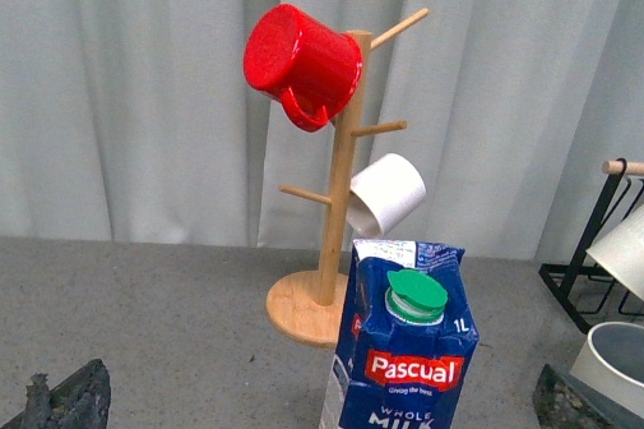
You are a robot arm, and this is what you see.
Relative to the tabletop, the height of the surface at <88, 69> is 21.8 cm.
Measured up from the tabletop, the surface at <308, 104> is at 24.3 cm.
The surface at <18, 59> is 22.6 cm above the tabletop.
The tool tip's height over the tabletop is 27.9 cm.
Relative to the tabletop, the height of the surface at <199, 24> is 27.3 cm.
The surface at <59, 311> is 0.0 cm above the tabletop.
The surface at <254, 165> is 11.4 cm above the tabletop.
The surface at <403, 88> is 22.2 cm above the tabletop.
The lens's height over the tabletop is 35.0 cm.
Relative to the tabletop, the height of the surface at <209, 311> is 0.0 cm.
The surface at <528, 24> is 29.3 cm above the tabletop.
